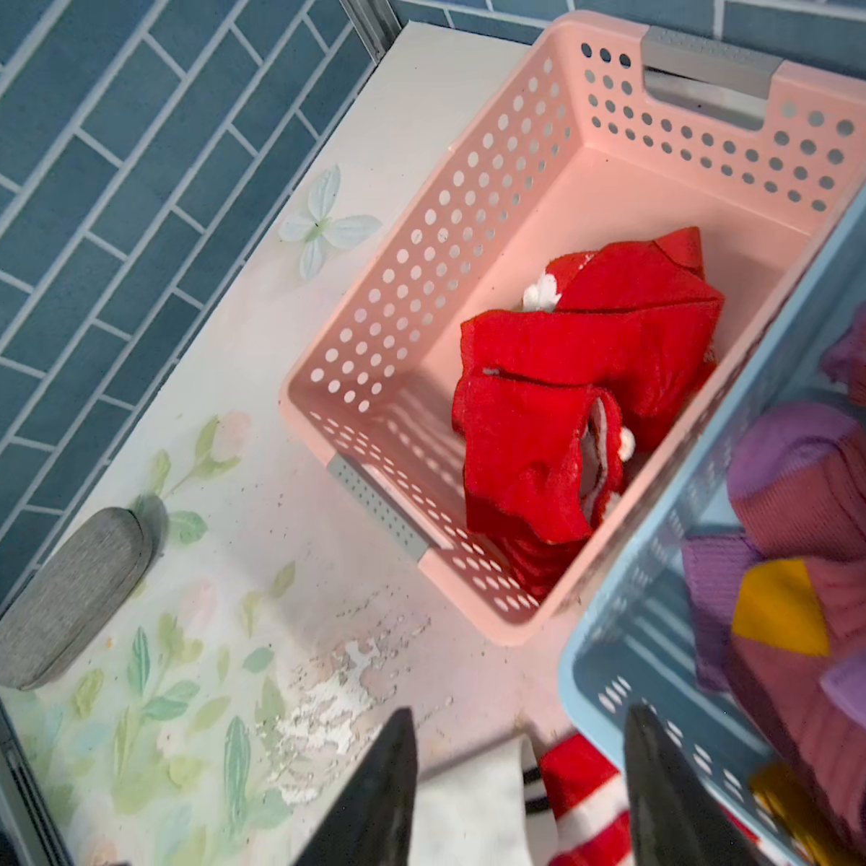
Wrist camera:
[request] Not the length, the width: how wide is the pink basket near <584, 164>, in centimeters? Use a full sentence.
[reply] The real-world width of the pink basket near <584, 164> is close to 29.7 cm.
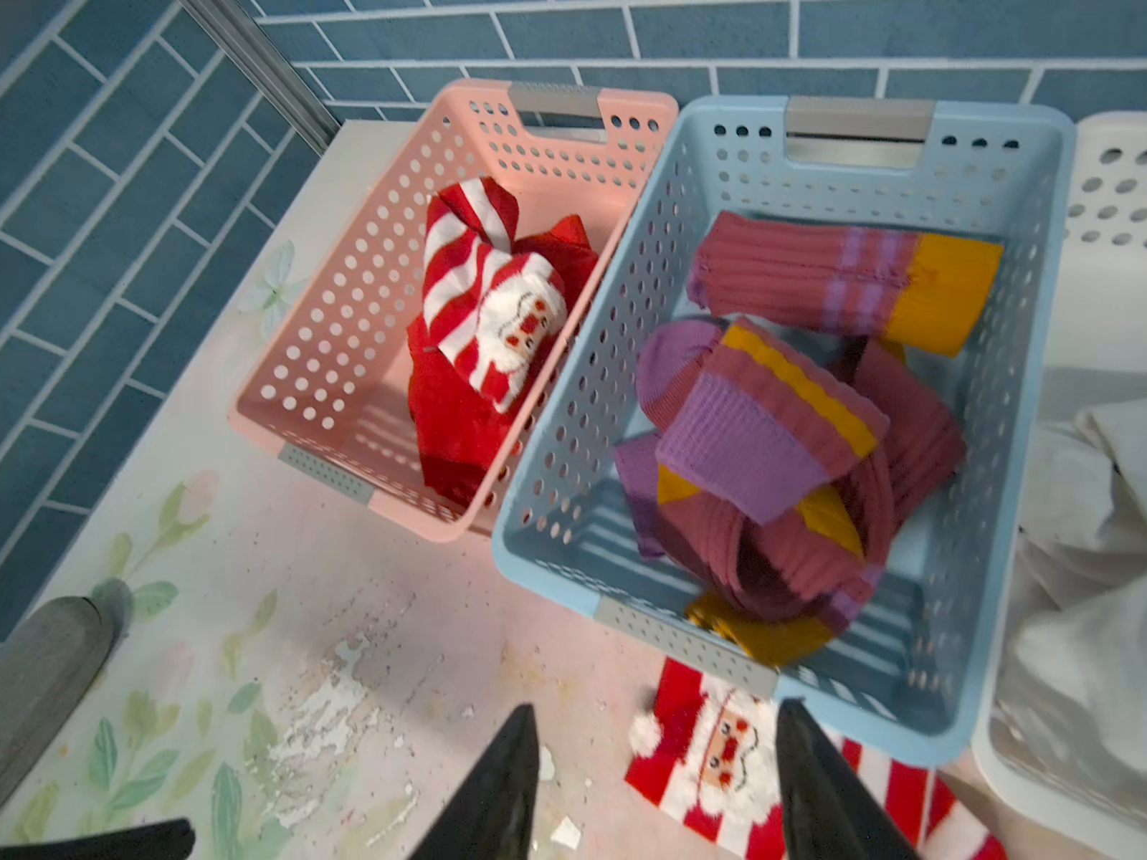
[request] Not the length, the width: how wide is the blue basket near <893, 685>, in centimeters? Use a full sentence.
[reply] The real-world width of the blue basket near <893, 685> is close to 21.6 cm.
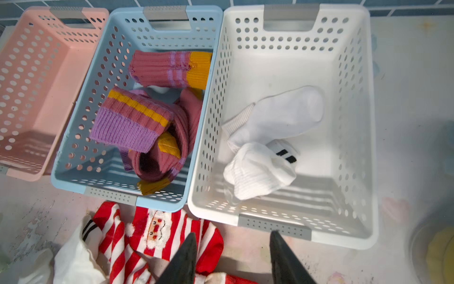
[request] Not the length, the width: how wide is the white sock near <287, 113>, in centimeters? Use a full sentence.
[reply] The real-world width of the white sock near <287, 113> is close to 7.7 cm.
